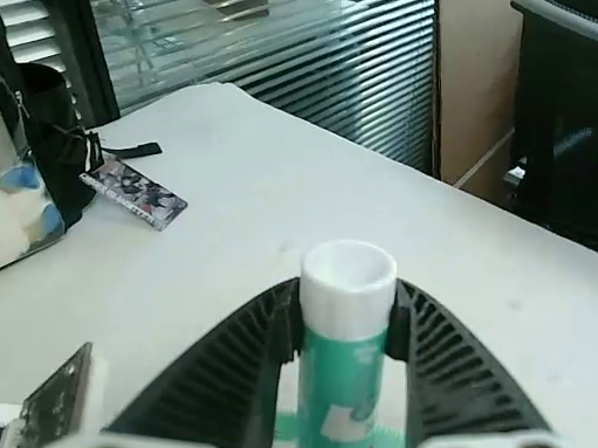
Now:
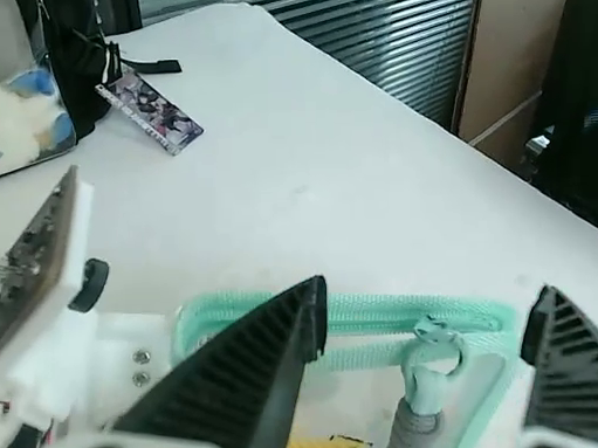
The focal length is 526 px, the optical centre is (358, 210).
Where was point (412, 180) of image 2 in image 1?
[395, 223]
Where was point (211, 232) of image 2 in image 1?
[203, 299]
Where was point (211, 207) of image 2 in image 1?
[201, 276]
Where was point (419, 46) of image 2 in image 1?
[390, 101]
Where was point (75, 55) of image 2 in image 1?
[57, 148]
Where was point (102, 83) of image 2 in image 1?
[85, 171]
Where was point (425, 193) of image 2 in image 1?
[409, 234]
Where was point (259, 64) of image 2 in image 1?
[235, 136]
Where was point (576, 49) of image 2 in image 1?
[531, 81]
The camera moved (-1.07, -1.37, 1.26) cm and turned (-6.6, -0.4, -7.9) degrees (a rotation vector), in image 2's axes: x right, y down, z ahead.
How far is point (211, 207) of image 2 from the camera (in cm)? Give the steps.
In image 1: (201, 276)
Lens distortion: small
Without the rotation = (201, 276) rotated by (6.6, 0.4, 7.9) degrees = (202, 193)
Parallax in y = 193 - 207 = -14 px
Pixels from centre = 193 - 210 = -17 px
Depth = (focal length * move down - pixels from centre * move ahead) / parallax = (526 * (-1.37) - (-17) * 1.26) / (-14) = (-720.62 - (-21.42)) / (-14) = -699.2 / (-14) = 49.9 cm
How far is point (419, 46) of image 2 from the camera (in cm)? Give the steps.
In image 1: (390, 101)
Lens distortion: small
Without the rotation = (390, 101) rotated by (6.6, 0.4, 7.9) degrees = (414, 42)
Parallax in x = 414 - 419 = -5 px, too small to triangulate
Depth: about 119.7 cm
